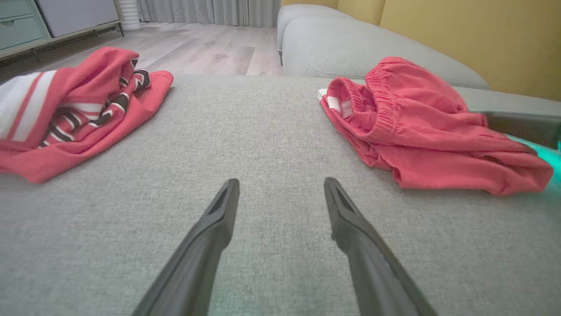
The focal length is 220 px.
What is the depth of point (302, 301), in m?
0.115
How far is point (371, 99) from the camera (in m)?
0.210
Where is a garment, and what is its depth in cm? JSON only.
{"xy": [420, 131], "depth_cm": 16.7}
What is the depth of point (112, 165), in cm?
17.6
